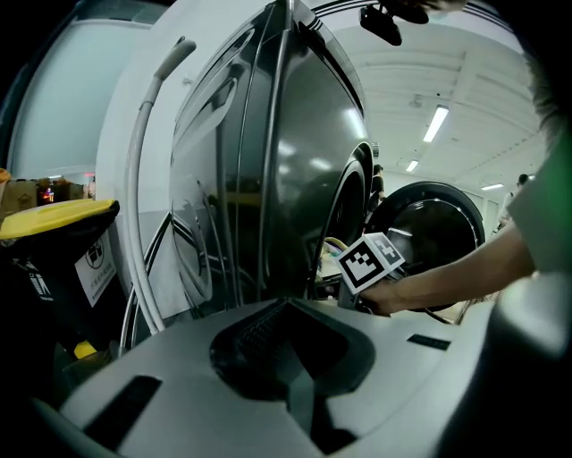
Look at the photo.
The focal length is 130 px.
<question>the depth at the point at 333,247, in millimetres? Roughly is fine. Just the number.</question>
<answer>437</answer>
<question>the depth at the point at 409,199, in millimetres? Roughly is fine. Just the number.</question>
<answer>361</answer>
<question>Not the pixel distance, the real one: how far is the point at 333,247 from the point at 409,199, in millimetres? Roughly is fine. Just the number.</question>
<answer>320</answer>
